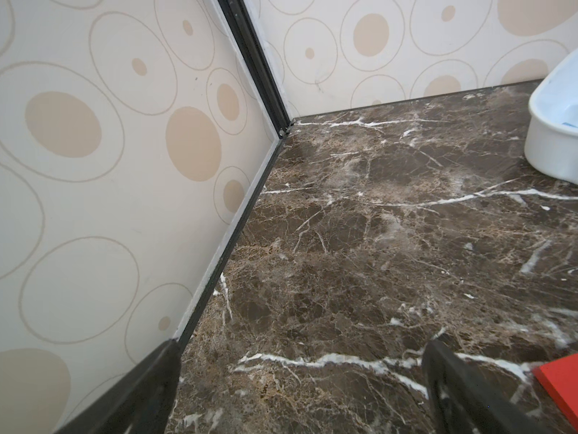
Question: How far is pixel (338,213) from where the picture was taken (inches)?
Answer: 12.9 in

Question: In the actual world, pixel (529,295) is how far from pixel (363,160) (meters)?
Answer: 0.242 m

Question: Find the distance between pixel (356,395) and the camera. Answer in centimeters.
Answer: 20.4 cm

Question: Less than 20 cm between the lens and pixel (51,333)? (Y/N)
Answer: N

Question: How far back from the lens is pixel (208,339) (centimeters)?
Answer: 29.1 cm

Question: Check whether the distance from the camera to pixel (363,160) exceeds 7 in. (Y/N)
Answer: Y

